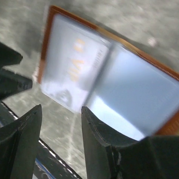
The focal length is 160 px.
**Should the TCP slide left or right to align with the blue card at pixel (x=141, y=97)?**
The blue card at pixel (x=141, y=97)? right.

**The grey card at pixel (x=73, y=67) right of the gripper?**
Yes

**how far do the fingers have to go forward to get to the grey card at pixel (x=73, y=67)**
Roughly 40 millimeters ahead of the tips.

